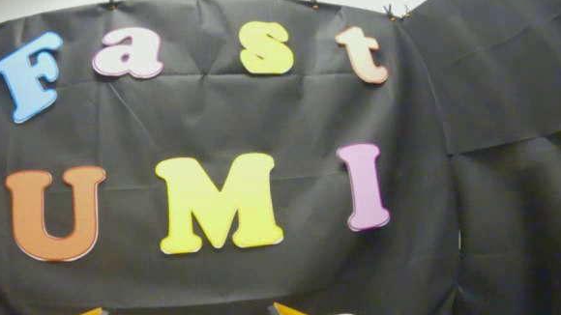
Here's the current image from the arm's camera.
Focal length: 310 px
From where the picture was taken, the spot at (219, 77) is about 97 cm away.
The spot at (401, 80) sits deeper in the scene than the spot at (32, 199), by 56 cm.
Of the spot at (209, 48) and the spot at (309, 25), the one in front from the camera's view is the spot at (209, 48).
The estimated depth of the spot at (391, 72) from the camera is 122 cm.
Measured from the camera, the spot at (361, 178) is 100 cm away.
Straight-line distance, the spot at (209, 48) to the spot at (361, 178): 70 cm.
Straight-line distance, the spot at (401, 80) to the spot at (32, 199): 142 cm.
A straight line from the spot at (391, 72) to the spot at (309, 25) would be 40 cm long.
